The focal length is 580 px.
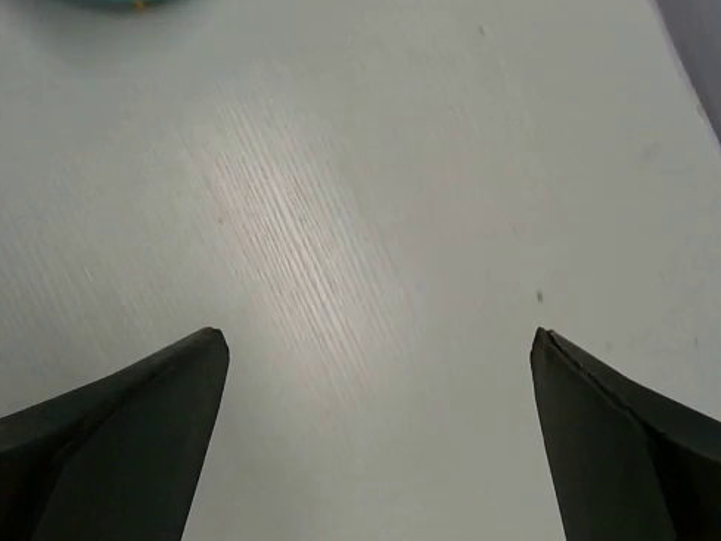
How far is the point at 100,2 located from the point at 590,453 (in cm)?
39.0

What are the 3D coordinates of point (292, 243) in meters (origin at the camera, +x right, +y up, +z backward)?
(-0.044, 0.017, -0.389)

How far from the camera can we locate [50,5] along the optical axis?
0.362 metres

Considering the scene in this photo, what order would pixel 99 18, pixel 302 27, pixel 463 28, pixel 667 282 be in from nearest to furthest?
pixel 99 18 → pixel 302 27 → pixel 463 28 → pixel 667 282

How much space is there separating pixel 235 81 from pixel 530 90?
0.223 metres

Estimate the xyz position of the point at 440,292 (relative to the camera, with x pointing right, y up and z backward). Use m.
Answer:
(0.058, -0.016, -0.413)

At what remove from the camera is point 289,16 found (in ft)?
1.313

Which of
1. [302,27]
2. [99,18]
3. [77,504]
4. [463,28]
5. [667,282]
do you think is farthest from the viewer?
[667,282]

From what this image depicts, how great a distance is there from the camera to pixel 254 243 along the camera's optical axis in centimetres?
38.2

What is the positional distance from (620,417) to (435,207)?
0.336 m

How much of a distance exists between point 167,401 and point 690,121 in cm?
51.7

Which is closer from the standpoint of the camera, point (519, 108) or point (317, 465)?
point (317, 465)

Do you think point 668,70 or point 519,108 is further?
point 668,70

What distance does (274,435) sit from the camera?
376 millimetres

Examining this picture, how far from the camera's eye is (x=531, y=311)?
430mm

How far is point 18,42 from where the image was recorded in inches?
14.03

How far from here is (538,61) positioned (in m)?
0.449

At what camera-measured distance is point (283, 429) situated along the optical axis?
37.8 centimetres

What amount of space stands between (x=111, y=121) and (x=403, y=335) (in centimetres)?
23.1

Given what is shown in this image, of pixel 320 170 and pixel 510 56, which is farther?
pixel 510 56

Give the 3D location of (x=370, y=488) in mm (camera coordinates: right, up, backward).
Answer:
(7, -148, -389)

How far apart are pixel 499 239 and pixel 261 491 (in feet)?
0.791

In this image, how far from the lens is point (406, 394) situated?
0.400 m
